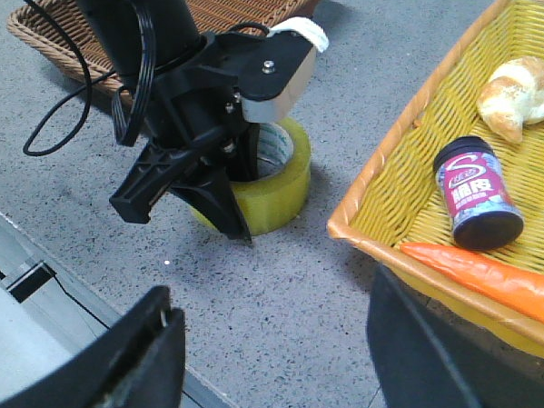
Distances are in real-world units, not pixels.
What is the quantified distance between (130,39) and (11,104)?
1.040ft

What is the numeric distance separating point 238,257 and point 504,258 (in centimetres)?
20.1

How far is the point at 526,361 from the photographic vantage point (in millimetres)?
300

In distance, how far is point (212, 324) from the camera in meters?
0.319

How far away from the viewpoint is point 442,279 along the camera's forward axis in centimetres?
26.4

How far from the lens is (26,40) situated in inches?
17.47

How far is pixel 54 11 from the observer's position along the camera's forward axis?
50.4 cm

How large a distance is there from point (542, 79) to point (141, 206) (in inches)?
14.51

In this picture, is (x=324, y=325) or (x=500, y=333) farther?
(x=324, y=325)

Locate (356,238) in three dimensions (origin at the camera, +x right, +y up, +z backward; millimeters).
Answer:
(53, -21, -281)

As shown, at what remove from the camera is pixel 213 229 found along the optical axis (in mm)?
372

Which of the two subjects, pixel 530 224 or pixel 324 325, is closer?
pixel 324 325

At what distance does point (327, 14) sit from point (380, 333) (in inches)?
22.90

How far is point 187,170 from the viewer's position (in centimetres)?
28.5

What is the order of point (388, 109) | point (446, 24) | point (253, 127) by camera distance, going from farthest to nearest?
point (446, 24) → point (388, 109) → point (253, 127)

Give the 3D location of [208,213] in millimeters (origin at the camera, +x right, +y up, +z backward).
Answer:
(-44, -6, -309)

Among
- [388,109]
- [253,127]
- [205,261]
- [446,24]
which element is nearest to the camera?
[253,127]

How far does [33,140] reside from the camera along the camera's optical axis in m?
0.445

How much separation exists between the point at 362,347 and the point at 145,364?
24.5 cm

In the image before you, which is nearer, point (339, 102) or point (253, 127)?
point (253, 127)

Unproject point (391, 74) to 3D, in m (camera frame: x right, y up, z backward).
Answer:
(0.138, 0.149, -0.515)

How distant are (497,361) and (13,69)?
0.594 metres

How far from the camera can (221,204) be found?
302mm
